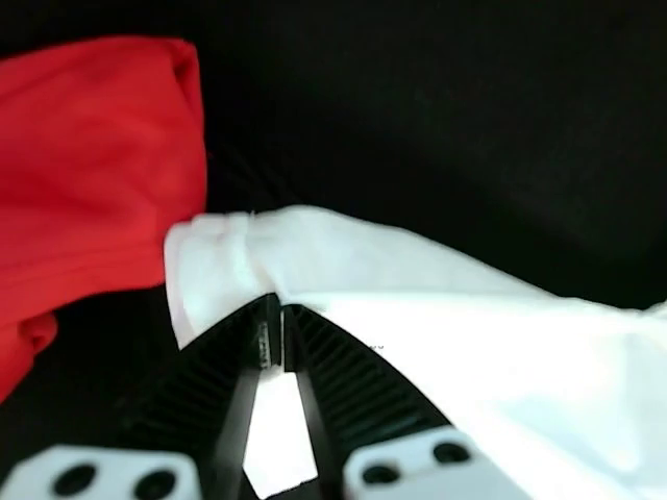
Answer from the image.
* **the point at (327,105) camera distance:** 0.194 m
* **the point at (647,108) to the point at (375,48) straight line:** 0.103 m
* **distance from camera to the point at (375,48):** 0.188 m
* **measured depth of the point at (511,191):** 0.184 m
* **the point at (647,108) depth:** 0.172 m
